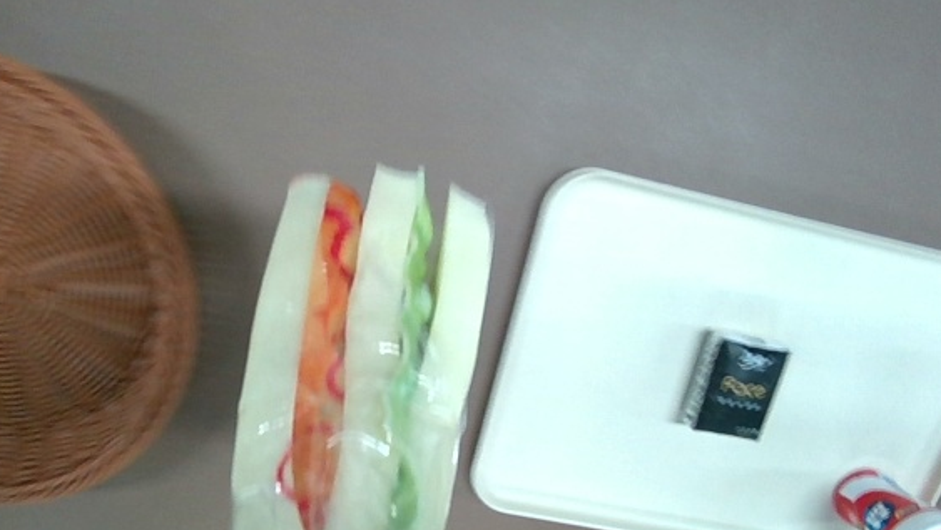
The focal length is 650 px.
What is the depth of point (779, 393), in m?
0.50
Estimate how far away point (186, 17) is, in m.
0.41
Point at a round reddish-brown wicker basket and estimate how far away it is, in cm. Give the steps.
Pixel: (10, 263)
Edges: (46, 76), (46, 497)
Size in the image = 497 - 76 = 421 px
Physical size ≈ 26.8 cm
Distance from the camera = focal length * physical size / size in the image = 650 * 26.8 / 421 = 41.4 cm
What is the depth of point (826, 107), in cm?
43.7
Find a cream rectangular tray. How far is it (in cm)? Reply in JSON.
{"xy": [614, 415], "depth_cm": 49.8}
